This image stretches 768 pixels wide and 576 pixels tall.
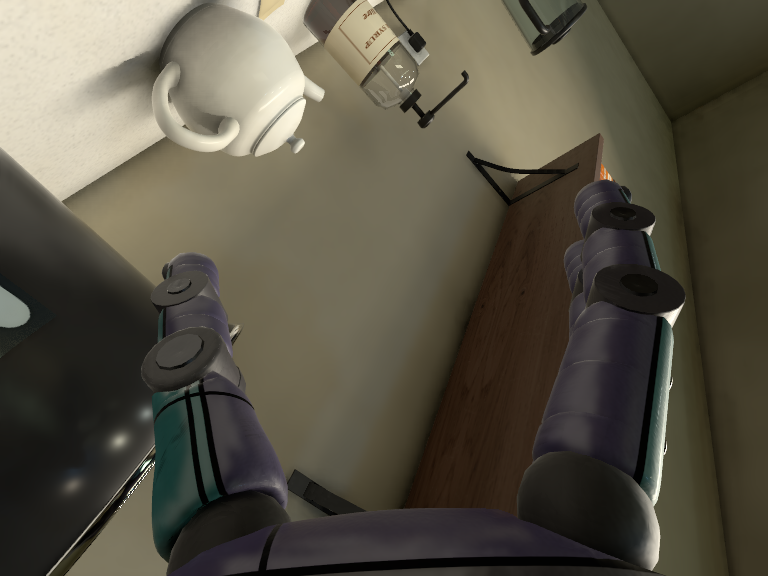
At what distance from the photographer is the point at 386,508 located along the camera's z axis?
55.8 cm

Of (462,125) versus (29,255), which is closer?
(29,255)

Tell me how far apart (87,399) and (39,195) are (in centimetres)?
8.3

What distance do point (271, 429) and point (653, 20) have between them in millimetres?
3728

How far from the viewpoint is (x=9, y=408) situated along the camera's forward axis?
0.332 feet

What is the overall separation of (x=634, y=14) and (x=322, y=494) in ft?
12.201

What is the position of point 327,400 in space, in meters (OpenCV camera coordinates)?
(-0.083, 0.164, 0.553)

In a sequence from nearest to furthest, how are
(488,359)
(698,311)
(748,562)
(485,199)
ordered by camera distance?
1. (488,359)
2. (485,199)
3. (748,562)
4. (698,311)

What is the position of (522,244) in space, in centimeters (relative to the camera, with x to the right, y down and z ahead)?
(31.1, -9.8, 84.9)

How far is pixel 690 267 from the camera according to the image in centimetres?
204.9

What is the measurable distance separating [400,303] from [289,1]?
485mm

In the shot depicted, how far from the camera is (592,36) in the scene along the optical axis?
91.53 inches

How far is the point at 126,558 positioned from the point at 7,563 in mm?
370

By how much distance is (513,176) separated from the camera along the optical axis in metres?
1.124

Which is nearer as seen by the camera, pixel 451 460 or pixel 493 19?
pixel 451 460

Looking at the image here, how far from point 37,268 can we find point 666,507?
146.6 cm

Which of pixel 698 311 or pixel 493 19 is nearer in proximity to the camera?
pixel 493 19

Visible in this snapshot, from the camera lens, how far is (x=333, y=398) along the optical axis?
0.560 meters

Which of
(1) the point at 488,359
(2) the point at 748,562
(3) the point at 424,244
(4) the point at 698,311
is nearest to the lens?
(1) the point at 488,359

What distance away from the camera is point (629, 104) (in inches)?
93.51

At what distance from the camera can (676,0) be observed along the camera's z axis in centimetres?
261.8

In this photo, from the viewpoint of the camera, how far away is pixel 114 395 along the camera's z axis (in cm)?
11.9

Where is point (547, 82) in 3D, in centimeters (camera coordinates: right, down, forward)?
(67.6, -84.9, 156.3)
